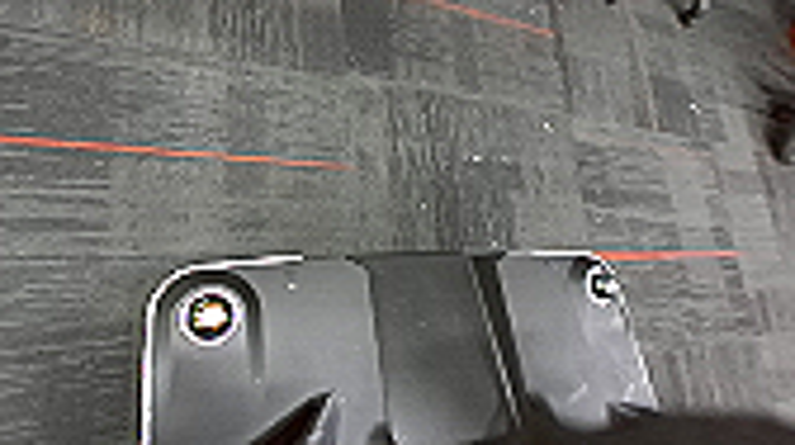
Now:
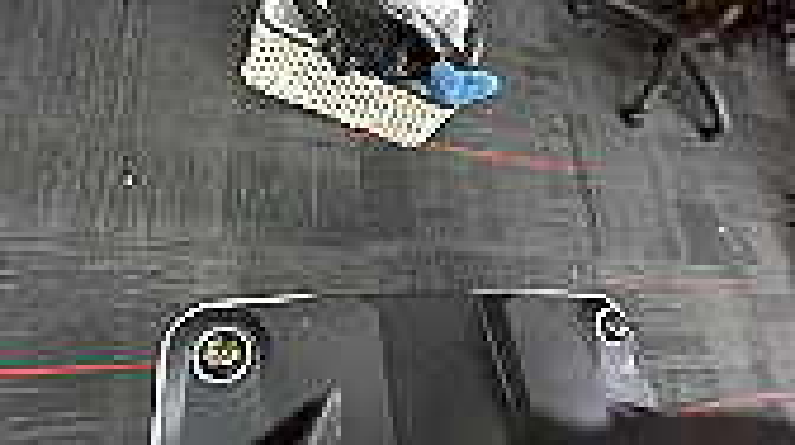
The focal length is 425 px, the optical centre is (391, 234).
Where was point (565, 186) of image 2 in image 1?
[542, 49]
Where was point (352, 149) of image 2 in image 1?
out of view
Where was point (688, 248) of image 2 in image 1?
[659, 118]
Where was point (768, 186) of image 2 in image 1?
[744, 76]
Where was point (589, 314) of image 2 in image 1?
moved
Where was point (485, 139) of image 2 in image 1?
out of view
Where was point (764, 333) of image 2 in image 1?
[726, 202]
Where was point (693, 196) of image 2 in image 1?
[666, 73]
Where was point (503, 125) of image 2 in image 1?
out of view
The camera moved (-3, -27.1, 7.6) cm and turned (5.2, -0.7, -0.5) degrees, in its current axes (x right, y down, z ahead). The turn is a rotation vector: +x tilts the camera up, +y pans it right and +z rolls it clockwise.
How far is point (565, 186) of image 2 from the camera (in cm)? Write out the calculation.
In image 1: (542, 49)
Lens distortion: small
Without the rotation = (542, 49) rotated by (-5.2, 0.7, 0.5) degrees = (544, 94)
Parallax in y = 94 - 186 = -92 px
Pixels from centre = 94 - 234 = -140 px
Depth = (focal length · move down - pixels from centre · move ahead) / parallax = (425 · (-27.1) - (-140) · 7.6) / (-92) = (-11517.5 - (-1064)) / (-92) = -10453.5 / (-92) = 113.6 cm
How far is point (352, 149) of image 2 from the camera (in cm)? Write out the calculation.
In image 1: out of view, so can't triangulate
Estimated depth ≈ 88.0 cm
